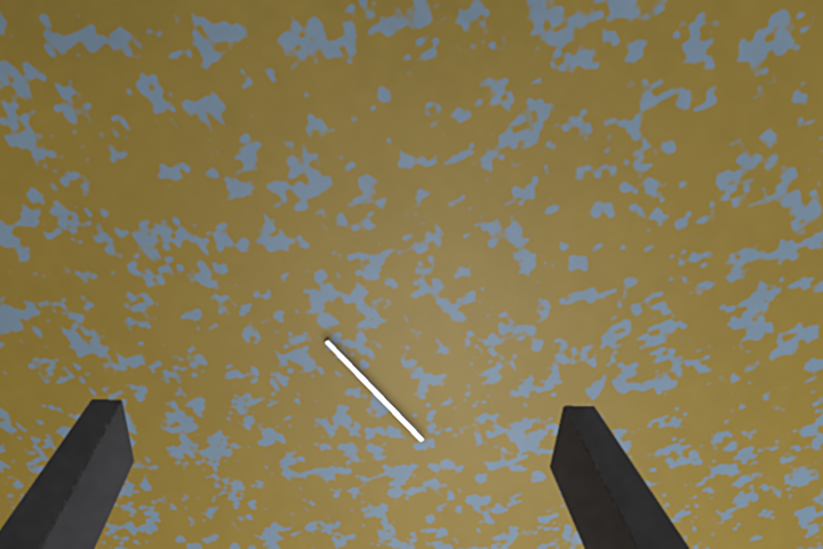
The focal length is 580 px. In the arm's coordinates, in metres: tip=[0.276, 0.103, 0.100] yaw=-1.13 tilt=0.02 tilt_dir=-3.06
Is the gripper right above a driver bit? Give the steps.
Driver bit: at (373, 388)
Where the gripper would land: (346, 237)
Offset right in the picture: about 0.015 m
Offset up in the picture: about -0.079 m
Picture right, in the arm's axes = (cos(yaw), sin(yaw)) = (cos(-1.13), sin(-1.13)) = (0.427, -0.904)
Picture up, in the arm's axes = (-sin(yaw), cos(yaw)) = (0.904, 0.427)
Move = offset right * picture right + offset up * picture up = 0.015 * (0.427, -0.904) + (-0.079) * (0.904, 0.427) = (-0.065, -0.047) m
Goal = tip + move = (0.276, 0.103) + (-0.065, -0.047) = (0.211, 0.056) m
Distance to move = sqrt((-0.065)^2 + (-0.047)^2) = 0.080 m
Lined up (within 0.02 m)? 0.080 >= 0.02, so no
